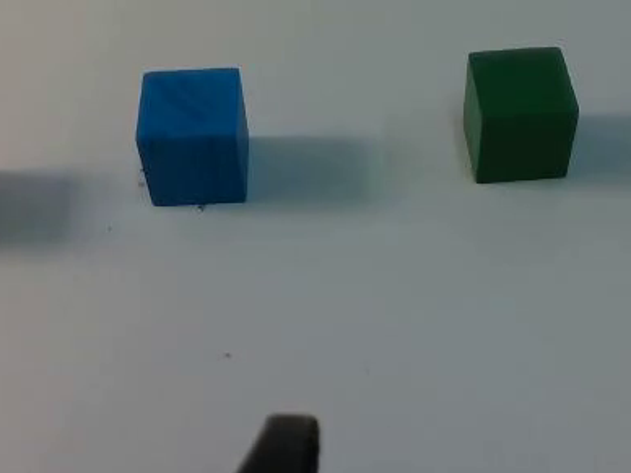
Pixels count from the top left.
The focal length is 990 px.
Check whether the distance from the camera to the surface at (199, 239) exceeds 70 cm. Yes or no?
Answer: No
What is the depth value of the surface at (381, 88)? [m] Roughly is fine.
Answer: The depth is 0.57 m.
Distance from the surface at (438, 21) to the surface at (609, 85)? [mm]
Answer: Around 113 mm, point to point.
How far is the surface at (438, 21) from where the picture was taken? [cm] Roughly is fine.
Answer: 61 cm or so.
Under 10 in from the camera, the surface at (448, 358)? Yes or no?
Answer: No
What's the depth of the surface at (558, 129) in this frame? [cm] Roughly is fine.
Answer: It's 49 cm away.
